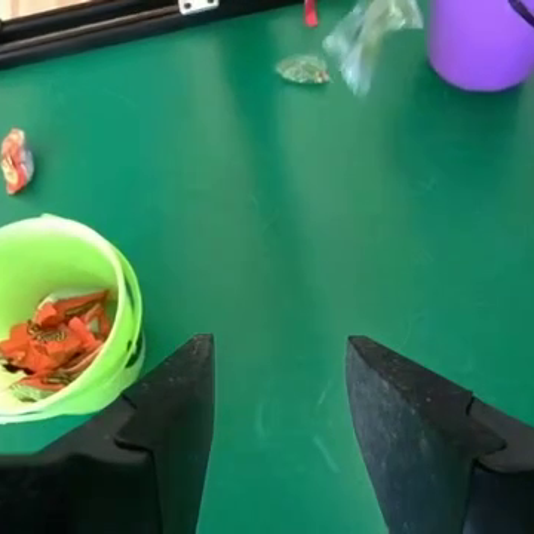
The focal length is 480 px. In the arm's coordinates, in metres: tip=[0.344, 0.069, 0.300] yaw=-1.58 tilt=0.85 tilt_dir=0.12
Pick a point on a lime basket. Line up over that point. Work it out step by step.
Lime basket: at (36, 334)
Going straight down, the gripper lands at: (306, 477)
Offset right in the picture ~ -0.214 m
Offset up in the picture ~ 0.106 m
Picture right, in the arm's axes = (cos(yaw), sin(yaw)) = (cos(-1.58), sin(-1.58)) = (-0.009, -1.000)
Picture up, in the arm's axes = (-sin(yaw), cos(yaw)) = (1.000, -0.009)
Move = offset right * picture right + offset up * picture up = -0.214 * (-0.009, -1.000) + 0.106 * (1.000, -0.009) = (0.108, 0.213) m
Goal = tip + move = (0.344, 0.069) + (0.108, 0.213) = (0.452, 0.282) m
Length of the move = sqrt(0.108**2 + 0.213**2) = 0.239 m
Lined up before moving (within 0.02 m)? 0.239 >= 0.02, so no
